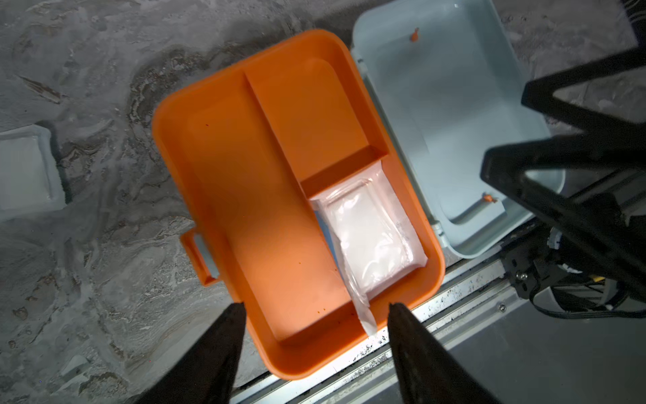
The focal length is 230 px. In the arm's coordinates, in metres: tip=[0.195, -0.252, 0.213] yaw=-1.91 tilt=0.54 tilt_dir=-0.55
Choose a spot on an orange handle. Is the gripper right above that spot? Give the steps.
Orange handle: at (189, 243)
Spot straight below the gripper: (303, 260)
Offset right in the image ≈ -0.090 m
Offset up in the image ≈ 0.018 m
Image right, in the arm's axes = (cos(yaw), sin(yaw)) = (cos(-1.91), sin(-1.91)) = (-0.333, -0.943)
Image up, in the arm's axes = (-sin(yaw), cos(yaw)) = (0.943, -0.333)
Move = offset right × image right + offset up × image up = -0.090 × (-0.333, -0.943) + 0.018 × (0.943, -0.333) = (0.047, 0.079) m
Target = tip + move = (0.195, -0.252) + (0.047, 0.079) = (0.242, -0.173) m
Length of the move = √(0.047² + 0.079²) = 0.092 m
Lined up (within 0.02 m)? 0.092 ≥ 0.02, so no
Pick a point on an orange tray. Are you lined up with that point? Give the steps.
Orange tray: at (270, 131)
Spot straight below the gripper: (303, 260)
Offset right in the image ≈ -0.027 m
Offset up in the image ≈ 0.105 m
Image right, in the arm's axes = (cos(yaw), sin(yaw)) = (cos(-1.91), sin(-1.91)) = (-0.333, -0.943)
Image up, in the arm's axes = (-sin(yaw), cos(yaw)) = (0.943, -0.333)
Move = offset right × image right + offset up × image up = -0.027 × (-0.333, -0.943) + 0.105 × (0.943, -0.333) = (0.108, -0.010) m
Target = tip + move = (0.195, -0.252) + (0.108, -0.010) = (0.303, -0.262) m
Length of the move = √(0.108² + (-0.010)²) = 0.108 m
Lined up (within 0.02 m)? 0.108 ≥ 0.02, so no
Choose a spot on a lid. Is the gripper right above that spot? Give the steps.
Lid: at (434, 54)
Spot straight below the gripper: (303, 260)
Offset right in the image ≈ 0.134 m
Offset up in the image ≈ 0.186 m
Image right, in the arm's axes = (cos(yaw), sin(yaw)) = (cos(-1.91), sin(-1.91)) = (-0.333, -0.943)
Image up, in the arm's axes = (-sin(yaw), cos(yaw)) = (0.943, -0.333)
Move = offset right × image right + offset up × image up = 0.134 × (-0.333, -0.943) + 0.186 × (0.943, -0.333) = (0.131, -0.188) m
Target = tip + move = (0.195, -0.252) + (0.131, -0.188) = (0.326, -0.440) m
Length of the move = √(0.131² + (-0.188)²) = 0.229 m
Lined up (within 0.02 m)? 0.229 ≥ 0.02, so no
